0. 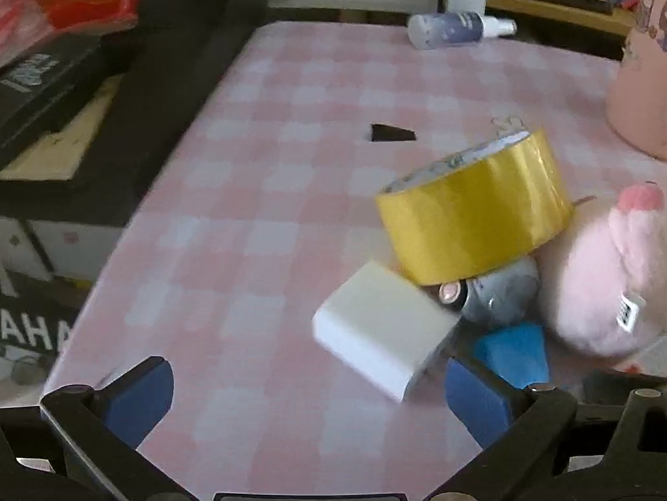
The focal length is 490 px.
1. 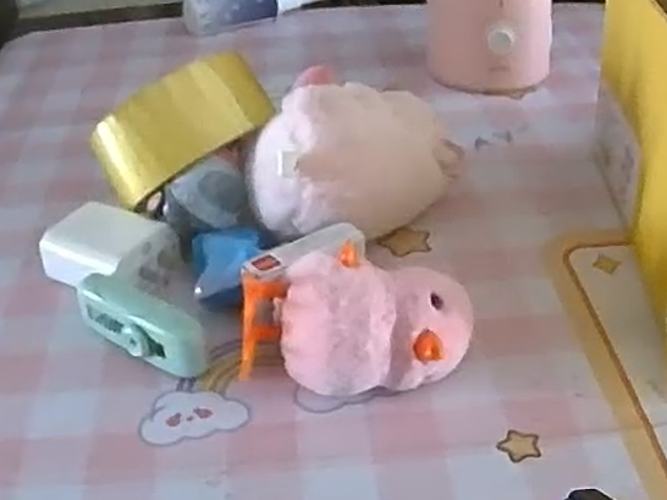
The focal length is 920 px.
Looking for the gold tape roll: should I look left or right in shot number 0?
Right

